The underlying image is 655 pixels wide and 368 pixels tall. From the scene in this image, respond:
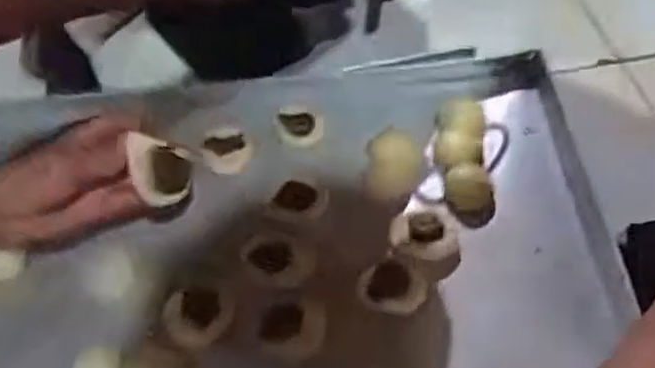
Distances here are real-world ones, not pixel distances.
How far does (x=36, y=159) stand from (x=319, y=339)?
25.3cm

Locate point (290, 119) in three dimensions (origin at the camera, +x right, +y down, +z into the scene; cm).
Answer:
(-3.6, -6.3, 69.2)

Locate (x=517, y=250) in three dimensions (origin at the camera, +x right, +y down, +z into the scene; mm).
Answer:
(161, 56, 596)

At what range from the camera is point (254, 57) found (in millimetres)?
914

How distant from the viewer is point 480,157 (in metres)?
0.65

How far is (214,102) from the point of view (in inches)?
28.88

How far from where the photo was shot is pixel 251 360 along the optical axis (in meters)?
0.55

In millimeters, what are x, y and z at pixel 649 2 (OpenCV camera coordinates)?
(383, -216, 834)

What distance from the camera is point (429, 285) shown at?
0.57 m

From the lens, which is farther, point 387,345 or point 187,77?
point 187,77

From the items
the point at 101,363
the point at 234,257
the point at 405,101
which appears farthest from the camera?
the point at 405,101

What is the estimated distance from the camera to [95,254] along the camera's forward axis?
2.038 feet

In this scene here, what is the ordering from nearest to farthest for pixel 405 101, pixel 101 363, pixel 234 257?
pixel 101 363 → pixel 234 257 → pixel 405 101

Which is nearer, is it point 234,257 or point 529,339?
point 529,339

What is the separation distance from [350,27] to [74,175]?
452 mm

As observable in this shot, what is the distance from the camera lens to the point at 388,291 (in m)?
0.57

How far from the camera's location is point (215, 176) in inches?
25.32

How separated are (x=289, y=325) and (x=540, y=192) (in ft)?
0.84

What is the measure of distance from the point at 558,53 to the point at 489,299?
16.04 inches

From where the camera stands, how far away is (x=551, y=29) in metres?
0.85

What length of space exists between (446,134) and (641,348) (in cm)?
37.9

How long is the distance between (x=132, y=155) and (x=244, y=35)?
0.39 meters
